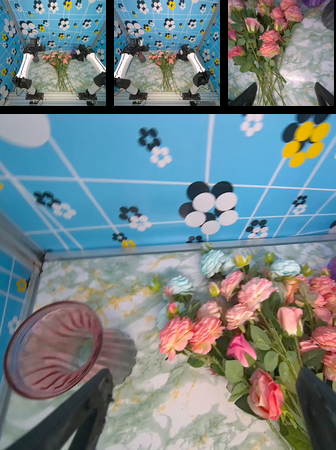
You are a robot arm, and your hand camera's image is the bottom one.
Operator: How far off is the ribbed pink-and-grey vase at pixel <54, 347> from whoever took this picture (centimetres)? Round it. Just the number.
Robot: 29
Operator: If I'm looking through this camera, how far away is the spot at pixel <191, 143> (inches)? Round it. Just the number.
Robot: 13
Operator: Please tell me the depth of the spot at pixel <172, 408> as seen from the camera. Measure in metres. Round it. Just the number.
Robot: 0.40
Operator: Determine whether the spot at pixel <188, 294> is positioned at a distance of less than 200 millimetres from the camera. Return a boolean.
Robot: false
